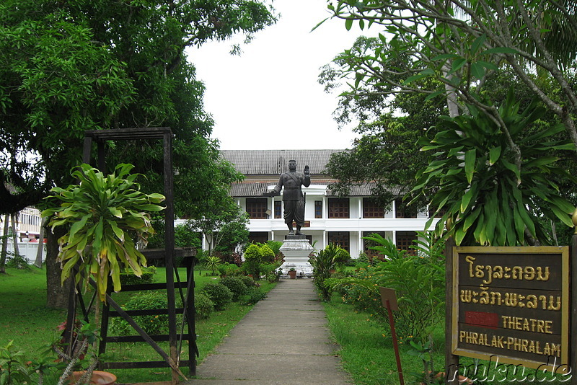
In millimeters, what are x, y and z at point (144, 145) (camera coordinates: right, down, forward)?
(-3090, -999, 11703)

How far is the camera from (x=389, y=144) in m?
19.5

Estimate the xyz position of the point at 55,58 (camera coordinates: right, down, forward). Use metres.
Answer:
(-3.65, -2.09, 8.53)

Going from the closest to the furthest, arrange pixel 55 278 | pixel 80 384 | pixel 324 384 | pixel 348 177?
pixel 80 384
pixel 324 384
pixel 55 278
pixel 348 177

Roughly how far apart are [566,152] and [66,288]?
492 inches

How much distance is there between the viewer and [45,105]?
8.88 metres

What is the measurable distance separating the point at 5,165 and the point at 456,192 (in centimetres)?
1095

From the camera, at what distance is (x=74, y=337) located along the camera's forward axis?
4.84 metres

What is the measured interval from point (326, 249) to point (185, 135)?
4555mm

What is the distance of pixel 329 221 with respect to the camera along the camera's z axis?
41.2 m

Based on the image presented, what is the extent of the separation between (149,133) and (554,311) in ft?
11.9

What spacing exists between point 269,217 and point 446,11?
37524mm

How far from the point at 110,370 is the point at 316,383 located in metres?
2.27

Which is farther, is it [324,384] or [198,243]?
[198,243]

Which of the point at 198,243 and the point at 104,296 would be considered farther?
the point at 198,243

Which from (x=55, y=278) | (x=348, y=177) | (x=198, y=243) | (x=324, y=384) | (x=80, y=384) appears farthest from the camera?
(x=198, y=243)

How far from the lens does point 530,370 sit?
569cm

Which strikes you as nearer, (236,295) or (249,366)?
(249,366)

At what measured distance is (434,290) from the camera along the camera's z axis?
572cm

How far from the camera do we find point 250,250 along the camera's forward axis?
20266 mm

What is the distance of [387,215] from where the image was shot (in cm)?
4284

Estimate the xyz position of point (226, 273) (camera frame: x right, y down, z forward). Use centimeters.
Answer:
(-214, 278, 1870)

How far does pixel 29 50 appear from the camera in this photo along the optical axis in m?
8.99
